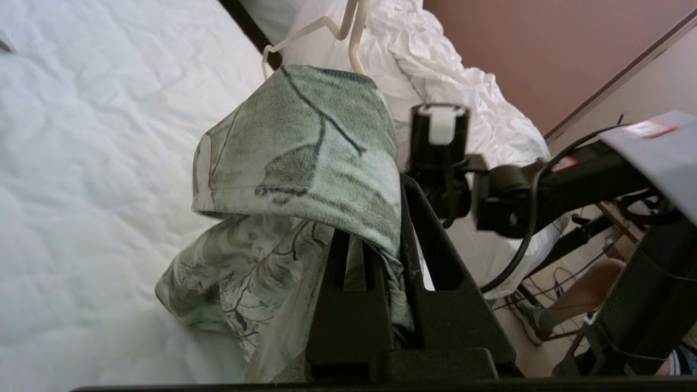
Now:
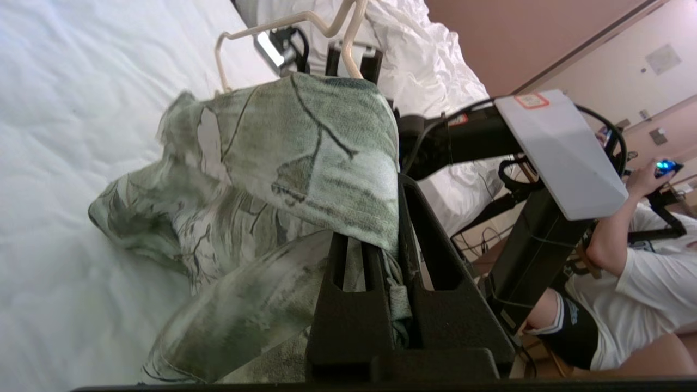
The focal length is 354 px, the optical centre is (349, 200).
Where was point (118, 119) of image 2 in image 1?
[188, 192]
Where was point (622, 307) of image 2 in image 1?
out of view
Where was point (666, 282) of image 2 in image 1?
out of view
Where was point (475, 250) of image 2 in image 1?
[548, 294]
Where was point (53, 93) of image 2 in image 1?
[133, 176]
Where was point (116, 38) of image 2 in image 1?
[184, 121]
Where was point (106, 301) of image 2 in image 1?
[183, 374]
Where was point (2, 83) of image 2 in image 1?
[95, 172]
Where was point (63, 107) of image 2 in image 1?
[142, 187]
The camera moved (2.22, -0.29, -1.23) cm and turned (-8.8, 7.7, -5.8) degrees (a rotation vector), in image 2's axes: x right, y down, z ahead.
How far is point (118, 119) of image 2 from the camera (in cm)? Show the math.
Same point in image 1: (188, 192)
Lens distortion: small
Corrected for the turn = (188, 192) rotated by (8.8, -7.7, 5.8) degrees = (127, 114)
Parallax in x = 127 - 118 = 9 px, too small to triangulate
Depth by eye ≈ 47.9 cm
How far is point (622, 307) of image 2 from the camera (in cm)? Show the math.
Same point in image 1: out of view, so can't triangulate
Depth by eye ≈ 122.3 cm
